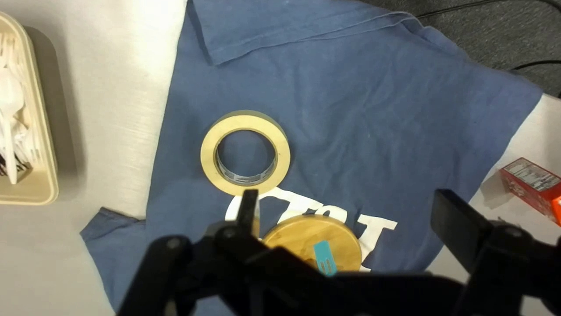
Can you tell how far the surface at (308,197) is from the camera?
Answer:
0.455 meters.
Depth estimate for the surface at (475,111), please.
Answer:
0.414 meters.
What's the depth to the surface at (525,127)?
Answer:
0.427 meters.
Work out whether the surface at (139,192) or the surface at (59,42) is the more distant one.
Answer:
The surface at (139,192).
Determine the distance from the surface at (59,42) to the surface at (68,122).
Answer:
0.101 meters.
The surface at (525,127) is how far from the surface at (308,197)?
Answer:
0.302 meters.
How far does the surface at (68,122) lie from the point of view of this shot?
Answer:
0.424 meters.
